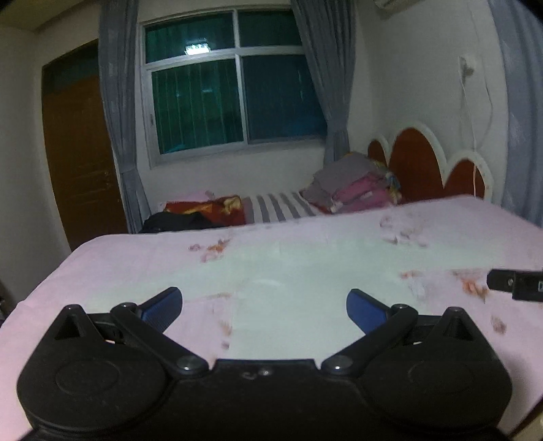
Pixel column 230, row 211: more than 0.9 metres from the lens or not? Yep.
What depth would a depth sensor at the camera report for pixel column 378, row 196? Roughly 1.62 metres.
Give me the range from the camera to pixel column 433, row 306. Roughly 0.39 metres.
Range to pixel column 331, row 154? Roughly 2.19 metres.
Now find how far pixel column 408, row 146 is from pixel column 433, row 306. Roughly 1.57 metres.
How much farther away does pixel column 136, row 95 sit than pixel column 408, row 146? Roughly 0.24 metres.
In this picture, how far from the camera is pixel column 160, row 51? Roughly 1.74 metres.
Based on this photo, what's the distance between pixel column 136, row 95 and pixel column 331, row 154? Roughly 1.88 metres.
